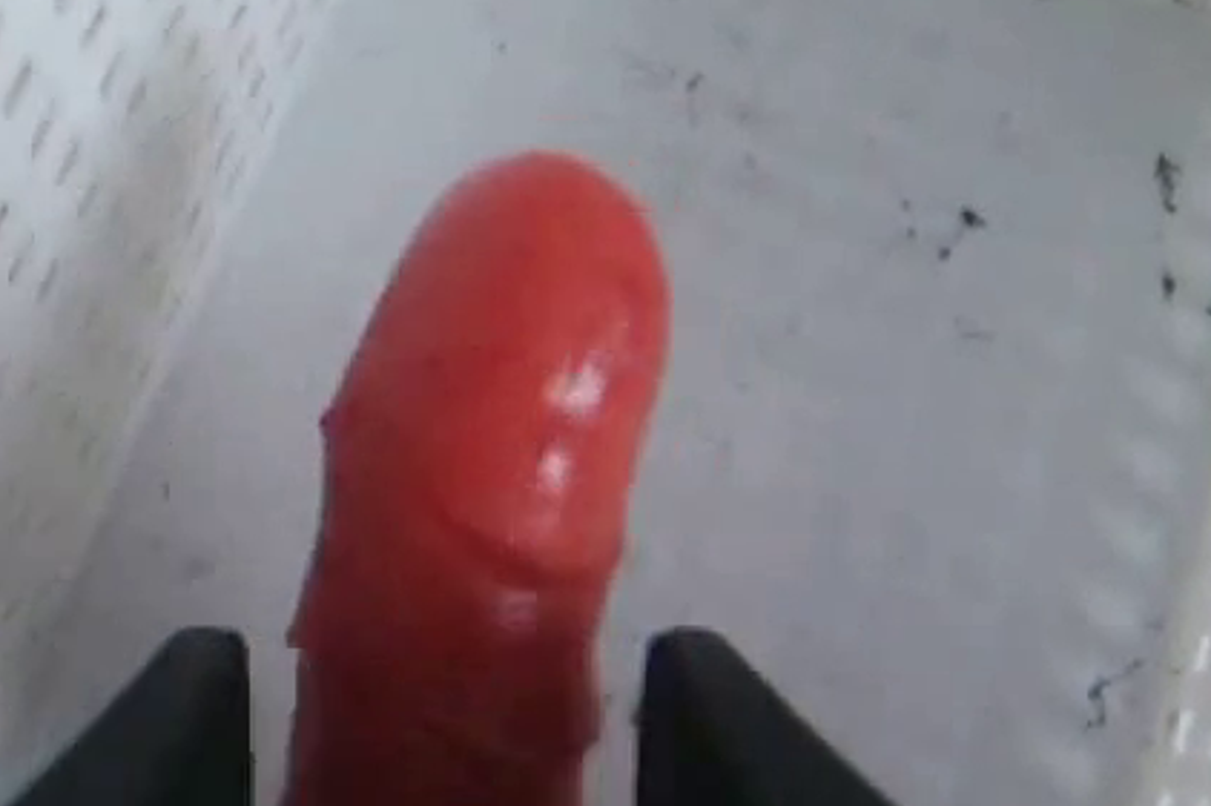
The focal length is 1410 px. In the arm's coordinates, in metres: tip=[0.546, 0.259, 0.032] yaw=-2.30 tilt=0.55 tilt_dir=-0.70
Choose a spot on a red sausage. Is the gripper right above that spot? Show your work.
Red sausage: at (489, 454)
Spot straight below the gripper: (456, 736)
Offset right in the picture ≈ 0.001 m
Offset up in the picture ≈ 0.021 m
Picture right, in the arm's axes = (cos(yaw), sin(yaw)) = (cos(-2.30), sin(-2.30)) = (-0.666, -0.746)
Picture up, in the arm's axes = (-sin(yaw), cos(yaw)) = (0.746, -0.666)
Move = offset right · picture right + offset up · picture up = 0.001 · (-0.666, -0.746) + 0.021 · (0.746, -0.666) = (0.015, -0.015) m
Goal = tip + move = (0.546, 0.259) + (0.015, -0.015) = (0.561, 0.244) m
Distance to move = √(0.015² + (-0.015)²) = 0.021 m
Lined up (within 0.02 m)? 0.021 ≥ 0.02, so no
